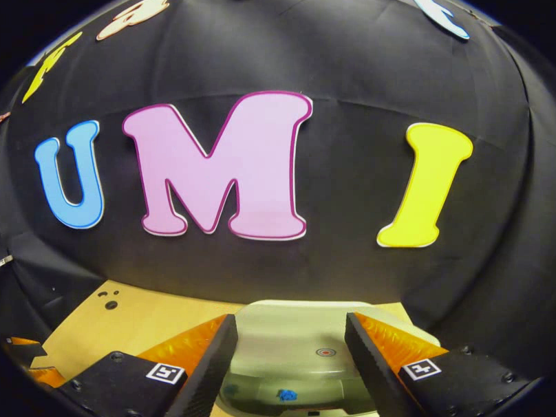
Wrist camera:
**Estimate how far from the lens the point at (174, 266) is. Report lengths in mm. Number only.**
501

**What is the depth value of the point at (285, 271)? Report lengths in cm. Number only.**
47.4

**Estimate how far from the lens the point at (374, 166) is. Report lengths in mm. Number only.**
347

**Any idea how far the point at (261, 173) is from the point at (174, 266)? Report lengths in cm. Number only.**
36.0

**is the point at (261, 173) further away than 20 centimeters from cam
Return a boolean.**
True

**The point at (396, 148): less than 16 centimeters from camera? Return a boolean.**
False

